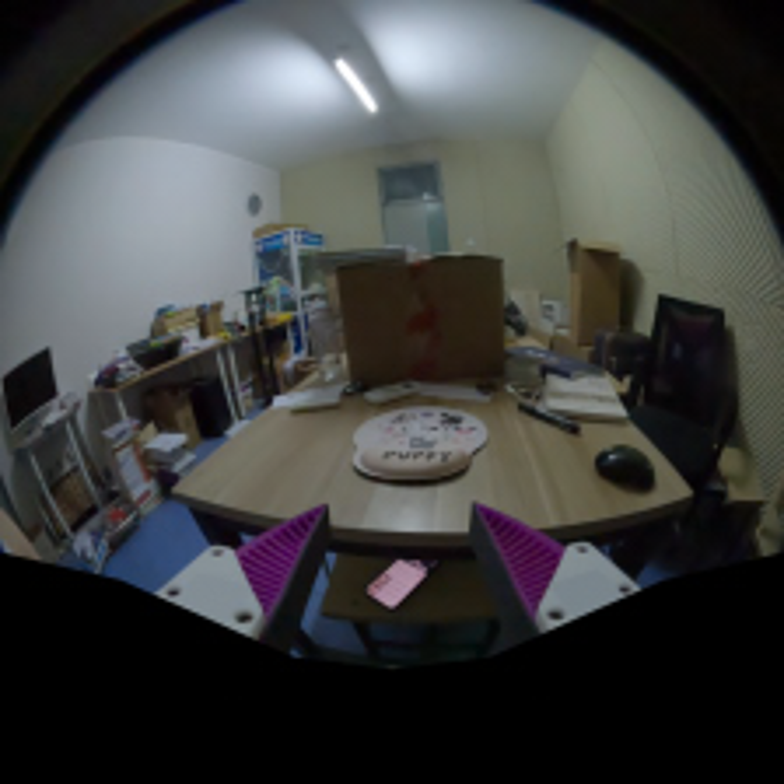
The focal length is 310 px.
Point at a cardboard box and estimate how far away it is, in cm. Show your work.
Pixel: (439, 316)
Opposite edges: (343, 323), (500, 315)
Size in pixels = sqrt((500 - 343)**2 + (323 - 315)**2) = 157 px
Physical size ~ 40.4 cm
Depth = focal length * physical size / size in pixels = 310 * 40.4 / 157 = 79.8 cm
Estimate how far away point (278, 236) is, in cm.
330.7
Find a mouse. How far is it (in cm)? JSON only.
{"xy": [621, 463], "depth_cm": 32.1}
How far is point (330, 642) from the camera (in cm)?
73.5
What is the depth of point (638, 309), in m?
1.680
